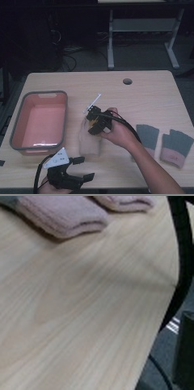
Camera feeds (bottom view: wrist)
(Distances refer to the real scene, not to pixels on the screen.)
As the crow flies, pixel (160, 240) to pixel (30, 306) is 7.7 inches.
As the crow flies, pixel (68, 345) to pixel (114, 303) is 2.4 inches.
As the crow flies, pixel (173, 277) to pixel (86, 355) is 5.6 inches.
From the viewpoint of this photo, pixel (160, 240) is 14.3 inches away.
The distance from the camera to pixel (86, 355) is 7.9 inches.
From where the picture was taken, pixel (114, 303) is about 9.9 inches away.
